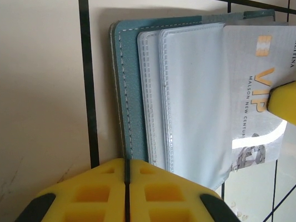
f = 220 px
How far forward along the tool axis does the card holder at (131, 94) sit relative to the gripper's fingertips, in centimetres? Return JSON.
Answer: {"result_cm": 0.9}
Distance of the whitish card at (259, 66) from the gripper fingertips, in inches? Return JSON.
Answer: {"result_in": 3.7}
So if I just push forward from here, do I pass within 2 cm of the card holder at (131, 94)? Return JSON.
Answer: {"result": false}
